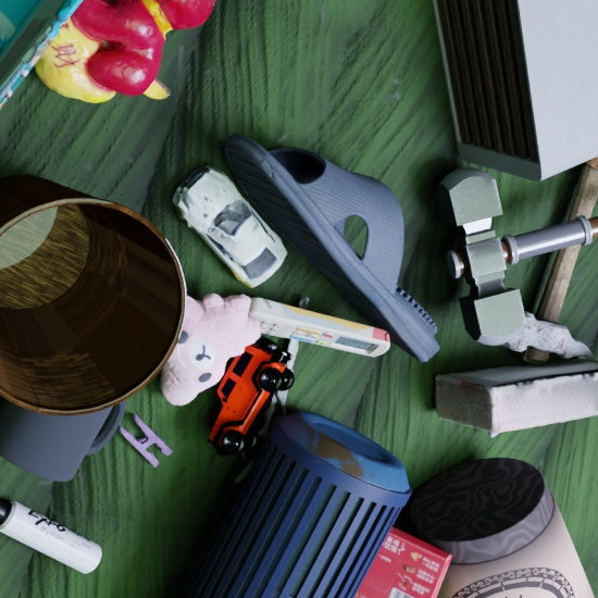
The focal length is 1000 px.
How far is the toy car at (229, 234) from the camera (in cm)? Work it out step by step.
Edge pixels: (186, 176), (272, 275)
Physical size across the line of sight ≈ 10.2 cm
Apparent size = √((272 − 186)² + (275 − 176)²) = 131 px
Depth = focal length × physical size / apparent size = 1000 × 10.2 / 131 = 77.9 cm
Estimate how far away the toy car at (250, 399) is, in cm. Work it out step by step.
Edge pixels: (283, 347), (214, 448)
Physical size across the line of sight ≈ 9.9 cm
Apparent size = √((283 − 214)² + (448 − 347)²) = 122 px
Depth = focal length × physical size / apparent size = 1000 × 9.9 / 122 = 81.1 cm
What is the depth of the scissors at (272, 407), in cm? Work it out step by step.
Edge pixels: (306, 296), (240, 482)
Physical size across the line of sight ≈ 16.7 cm
Apparent size = √((306 − 240)² + (482 − 296)²) = 197 px
Depth = focal length × physical size / apparent size = 1000 × 16.7 / 197 = 84.8 cm
